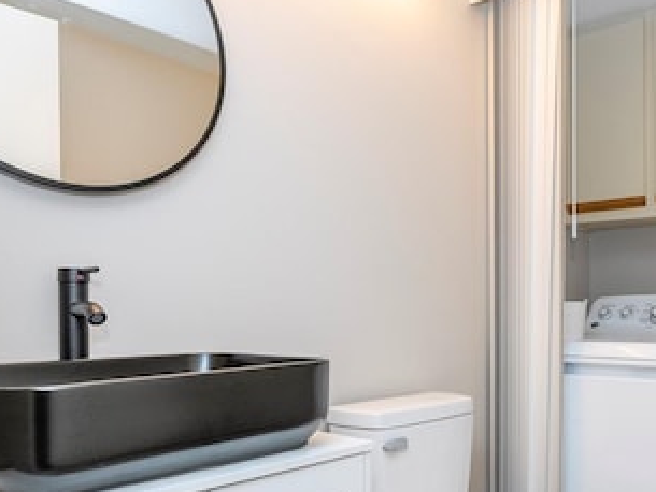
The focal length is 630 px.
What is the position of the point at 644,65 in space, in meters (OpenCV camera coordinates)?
(1.20, -0.69, 2.29)

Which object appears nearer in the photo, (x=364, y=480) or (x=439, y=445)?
(x=364, y=480)

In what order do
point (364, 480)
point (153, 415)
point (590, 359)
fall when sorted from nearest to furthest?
point (153, 415), point (364, 480), point (590, 359)

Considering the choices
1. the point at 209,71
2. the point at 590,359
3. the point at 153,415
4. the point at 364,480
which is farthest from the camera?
the point at 590,359

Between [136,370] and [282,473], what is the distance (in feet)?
1.31

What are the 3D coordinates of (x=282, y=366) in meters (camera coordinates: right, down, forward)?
(-0.07, 0.21, 1.12)

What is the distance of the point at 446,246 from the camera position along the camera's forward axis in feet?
6.63

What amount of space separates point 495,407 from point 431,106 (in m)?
1.01

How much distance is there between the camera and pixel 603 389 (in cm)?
185

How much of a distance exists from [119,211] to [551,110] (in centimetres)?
131

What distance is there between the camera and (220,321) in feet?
4.89

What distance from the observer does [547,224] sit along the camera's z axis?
194cm

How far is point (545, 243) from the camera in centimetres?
194

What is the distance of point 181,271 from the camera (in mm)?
1446

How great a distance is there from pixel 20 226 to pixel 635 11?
2195 millimetres

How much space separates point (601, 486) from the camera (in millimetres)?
1815

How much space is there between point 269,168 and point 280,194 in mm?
66

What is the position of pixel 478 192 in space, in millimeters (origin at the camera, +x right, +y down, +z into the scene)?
(526, -183, 2145)

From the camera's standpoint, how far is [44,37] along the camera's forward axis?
4.41 ft

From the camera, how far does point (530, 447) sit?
190 centimetres

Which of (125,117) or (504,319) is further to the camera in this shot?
(504,319)

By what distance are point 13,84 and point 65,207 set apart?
0.23m
